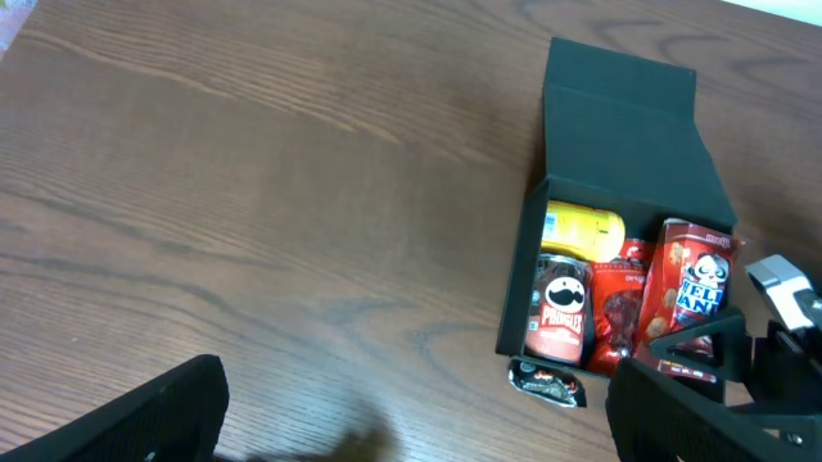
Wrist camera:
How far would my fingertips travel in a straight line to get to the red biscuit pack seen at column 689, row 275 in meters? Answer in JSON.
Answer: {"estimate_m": 0.395}
